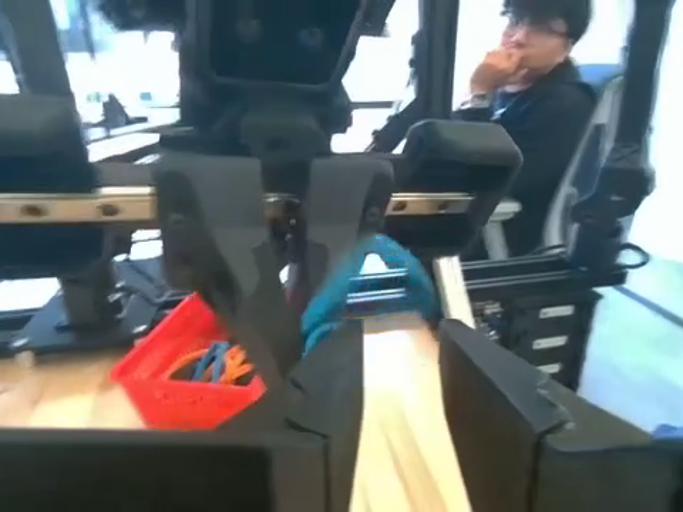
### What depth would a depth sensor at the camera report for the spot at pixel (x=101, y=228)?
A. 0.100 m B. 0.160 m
B

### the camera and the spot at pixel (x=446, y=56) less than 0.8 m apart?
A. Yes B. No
A

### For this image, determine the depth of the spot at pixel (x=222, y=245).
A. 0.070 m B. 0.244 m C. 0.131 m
C

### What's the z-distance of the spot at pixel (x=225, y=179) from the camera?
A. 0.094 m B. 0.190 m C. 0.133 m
C

